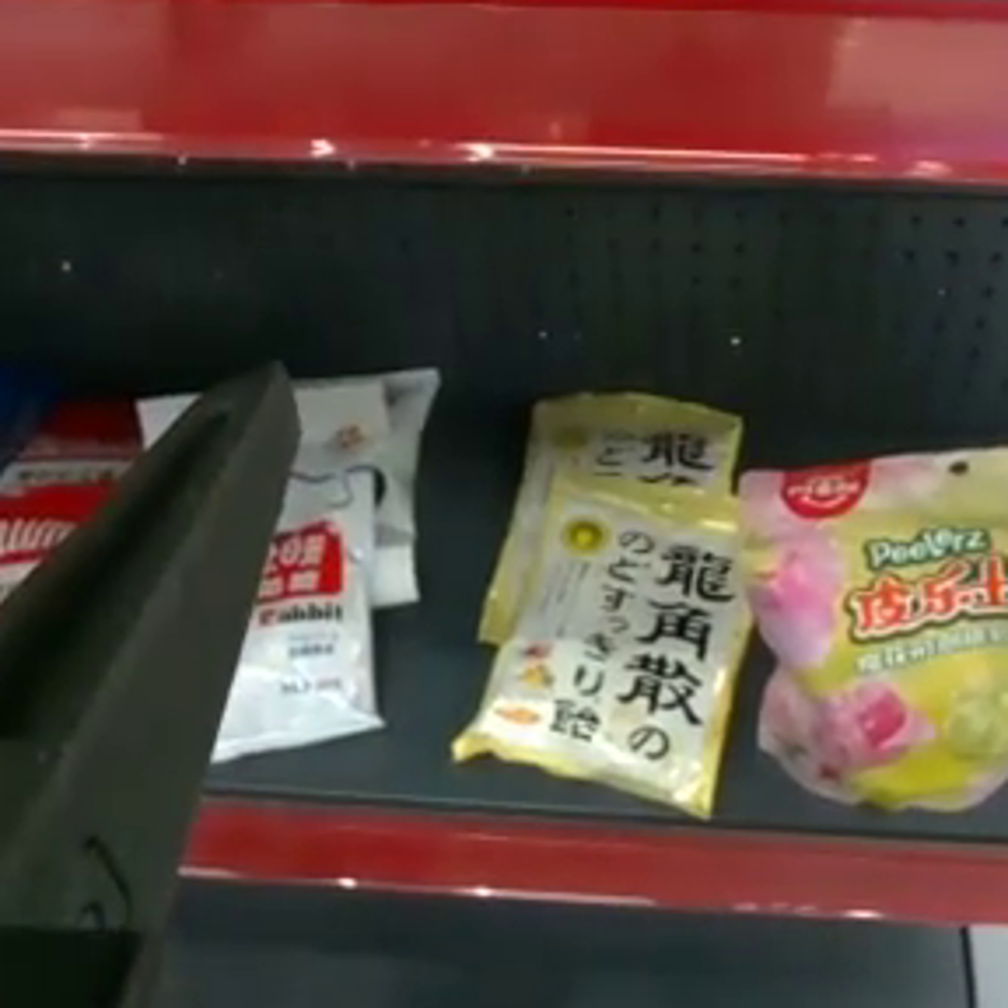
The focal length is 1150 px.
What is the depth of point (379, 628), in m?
0.645
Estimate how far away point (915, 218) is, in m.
0.669
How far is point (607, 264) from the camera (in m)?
0.691
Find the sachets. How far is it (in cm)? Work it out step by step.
Location: (617, 621)
Endpoints: (516, 607), (741, 660)
Span in pixels = sqrt((741 - 516)^2 + (660 - 607)^2) = 231 px
Physical span ≈ 12.4 cm
Distance = focal length * physical span / span in pixels = 1150 * 12.4 / 231 = 61.7 cm
